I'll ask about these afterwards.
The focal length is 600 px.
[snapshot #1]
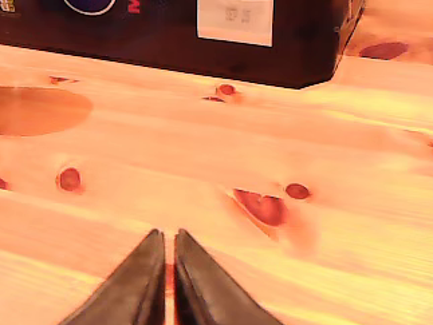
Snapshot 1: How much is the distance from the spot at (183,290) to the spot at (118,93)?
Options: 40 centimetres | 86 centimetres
40 centimetres
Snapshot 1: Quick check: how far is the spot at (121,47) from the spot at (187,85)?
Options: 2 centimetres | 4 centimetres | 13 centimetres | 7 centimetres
7 centimetres
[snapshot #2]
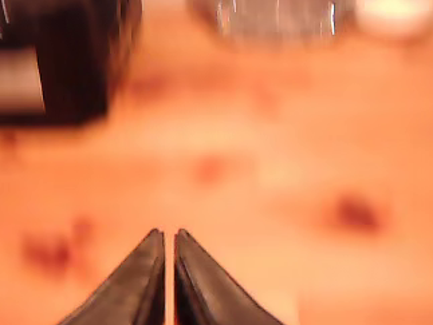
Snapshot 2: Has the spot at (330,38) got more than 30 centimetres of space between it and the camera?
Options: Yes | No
Yes
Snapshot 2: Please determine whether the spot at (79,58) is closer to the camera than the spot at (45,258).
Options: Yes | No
No
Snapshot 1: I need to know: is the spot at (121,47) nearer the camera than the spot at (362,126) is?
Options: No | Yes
No
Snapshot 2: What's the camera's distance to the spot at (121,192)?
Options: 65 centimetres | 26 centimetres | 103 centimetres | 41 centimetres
41 centimetres
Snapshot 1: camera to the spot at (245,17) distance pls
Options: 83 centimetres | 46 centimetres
46 centimetres
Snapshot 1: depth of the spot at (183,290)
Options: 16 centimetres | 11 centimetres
11 centimetres
